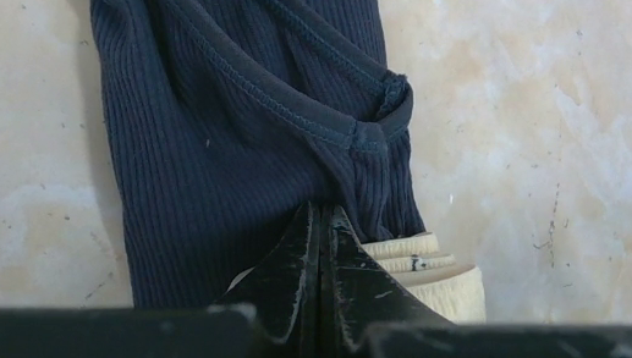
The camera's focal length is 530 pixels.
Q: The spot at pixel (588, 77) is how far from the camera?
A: Roughly 21.3 centimeters from the viewpoint.
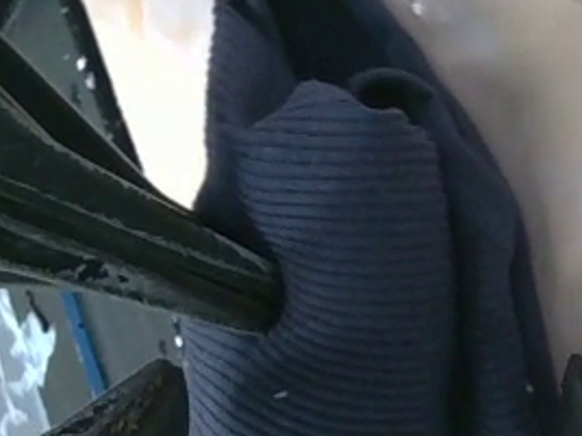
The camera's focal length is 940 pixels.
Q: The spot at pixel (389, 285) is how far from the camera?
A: Roughly 13.7 centimeters from the viewpoint.
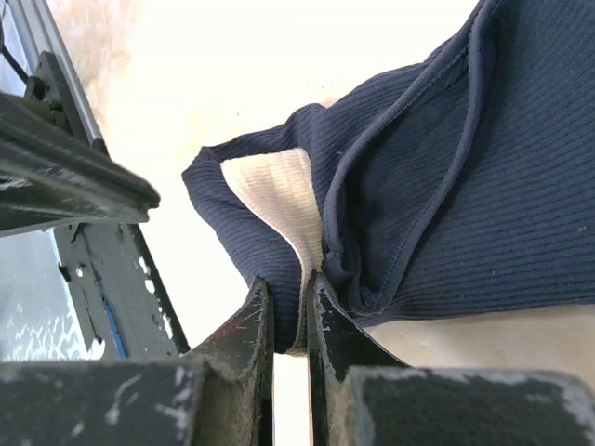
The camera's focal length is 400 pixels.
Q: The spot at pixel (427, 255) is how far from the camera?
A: Roughly 12.7 centimeters from the viewpoint.
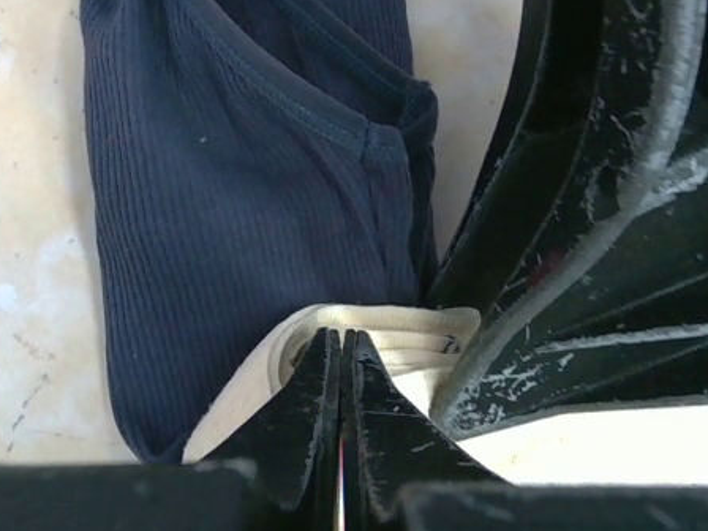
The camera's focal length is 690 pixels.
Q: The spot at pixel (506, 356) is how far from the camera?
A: Roughly 14.0 centimeters from the viewpoint.
